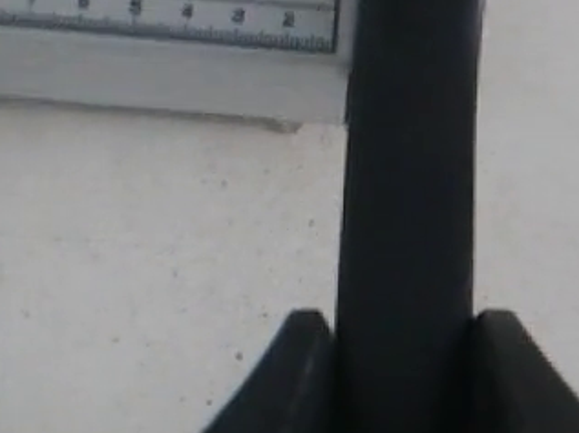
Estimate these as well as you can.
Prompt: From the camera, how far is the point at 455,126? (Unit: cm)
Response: The z-distance from the camera to the point at 455,126 is 11.2 cm.

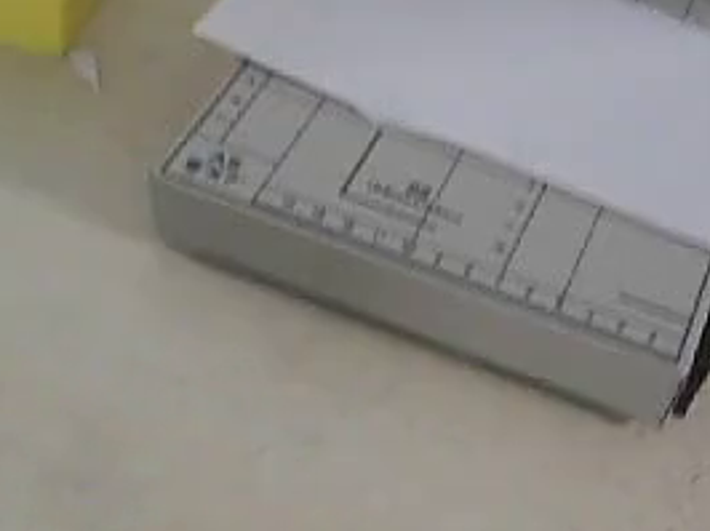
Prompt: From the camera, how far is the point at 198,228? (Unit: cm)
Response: The z-distance from the camera to the point at 198,228 is 43.6 cm.

